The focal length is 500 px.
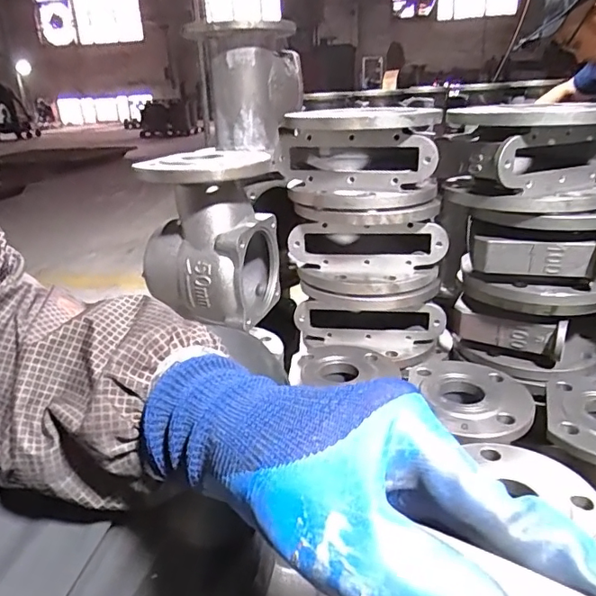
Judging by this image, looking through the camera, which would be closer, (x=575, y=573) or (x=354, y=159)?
(x=575, y=573)

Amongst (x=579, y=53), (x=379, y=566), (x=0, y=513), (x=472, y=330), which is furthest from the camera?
(x=579, y=53)

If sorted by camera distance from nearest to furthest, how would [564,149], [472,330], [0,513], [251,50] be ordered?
[0,513] < [564,149] < [472,330] < [251,50]

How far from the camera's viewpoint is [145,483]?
0.768ft

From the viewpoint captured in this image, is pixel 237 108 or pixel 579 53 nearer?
pixel 237 108

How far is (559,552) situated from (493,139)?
53.5 centimetres

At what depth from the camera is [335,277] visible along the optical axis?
0.708m

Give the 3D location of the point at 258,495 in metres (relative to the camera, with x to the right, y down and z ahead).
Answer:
(-0.013, 0.066, 0.169)

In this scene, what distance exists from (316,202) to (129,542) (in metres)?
0.482

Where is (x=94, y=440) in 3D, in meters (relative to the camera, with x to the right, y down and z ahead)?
(-0.087, 0.061, 0.217)

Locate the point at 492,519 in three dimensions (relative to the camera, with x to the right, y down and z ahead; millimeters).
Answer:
(62, 70, 160)

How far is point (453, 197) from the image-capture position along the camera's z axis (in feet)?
2.215

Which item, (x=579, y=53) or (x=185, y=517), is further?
(x=579, y=53)

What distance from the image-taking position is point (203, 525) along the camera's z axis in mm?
313

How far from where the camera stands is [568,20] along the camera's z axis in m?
1.215

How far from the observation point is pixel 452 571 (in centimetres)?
14.1

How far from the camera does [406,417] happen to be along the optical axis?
0.179 m

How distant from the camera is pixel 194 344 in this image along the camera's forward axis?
0.237 m

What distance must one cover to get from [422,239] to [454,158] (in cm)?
11.6

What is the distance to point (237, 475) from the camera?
0.180 meters

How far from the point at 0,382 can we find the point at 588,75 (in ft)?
5.317

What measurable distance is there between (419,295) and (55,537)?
0.557 metres

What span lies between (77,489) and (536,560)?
0.201 m
